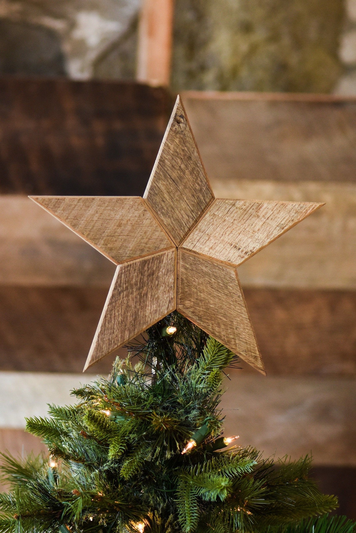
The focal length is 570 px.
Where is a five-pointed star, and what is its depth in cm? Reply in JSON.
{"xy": [175, 248], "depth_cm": 59.3}
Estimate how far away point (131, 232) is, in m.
0.58
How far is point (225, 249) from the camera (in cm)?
59.0
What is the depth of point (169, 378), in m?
0.61
